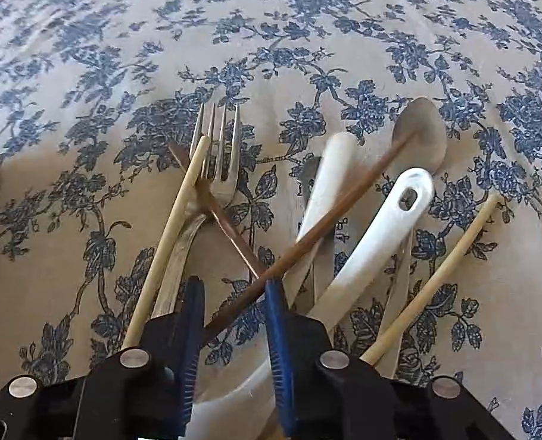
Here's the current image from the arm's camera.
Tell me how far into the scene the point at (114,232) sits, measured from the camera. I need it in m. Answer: 0.17
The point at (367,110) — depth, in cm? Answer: 20
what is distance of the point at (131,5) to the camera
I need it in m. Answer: 0.31
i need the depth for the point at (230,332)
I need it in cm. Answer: 14
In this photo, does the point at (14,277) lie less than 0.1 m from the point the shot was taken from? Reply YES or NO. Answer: NO
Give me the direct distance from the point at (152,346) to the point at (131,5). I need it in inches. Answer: 14
